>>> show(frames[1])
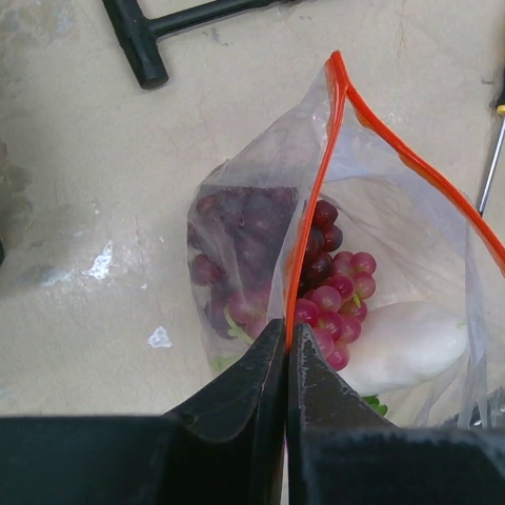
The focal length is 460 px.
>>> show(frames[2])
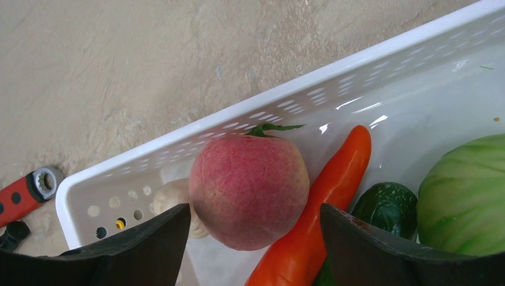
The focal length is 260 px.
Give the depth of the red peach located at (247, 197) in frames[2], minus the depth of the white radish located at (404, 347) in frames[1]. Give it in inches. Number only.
-6.0
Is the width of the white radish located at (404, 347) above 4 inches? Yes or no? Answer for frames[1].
no
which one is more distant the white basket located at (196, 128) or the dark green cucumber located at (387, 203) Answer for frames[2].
dark green cucumber
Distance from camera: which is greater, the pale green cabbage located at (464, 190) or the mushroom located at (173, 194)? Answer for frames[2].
mushroom
